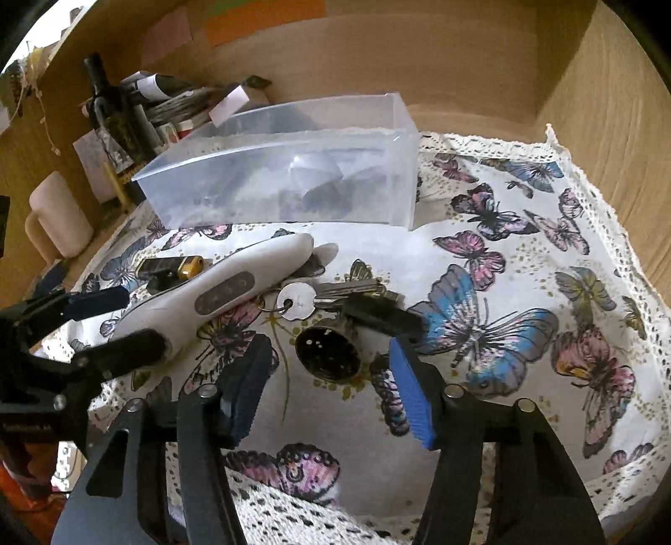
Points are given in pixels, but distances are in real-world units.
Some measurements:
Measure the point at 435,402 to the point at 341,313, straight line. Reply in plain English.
The distance of the point at 435,402 from the point at 341,313 is about 8.4 cm.
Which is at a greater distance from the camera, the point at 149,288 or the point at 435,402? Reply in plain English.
For the point at 149,288 versus the point at 435,402, the deeper object is the point at 149,288.
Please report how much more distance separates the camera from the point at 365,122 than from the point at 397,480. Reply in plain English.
The depth of the point at 365,122 minus the depth of the point at 397,480 comes out to 19.2 cm.
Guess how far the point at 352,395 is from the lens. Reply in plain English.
Relative to the camera, the point at 352,395 sits at a depth of 11.6 cm.
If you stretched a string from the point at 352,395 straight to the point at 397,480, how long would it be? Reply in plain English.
The distance from the point at 352,395 to the point at 397,480 is 4.8 cm.
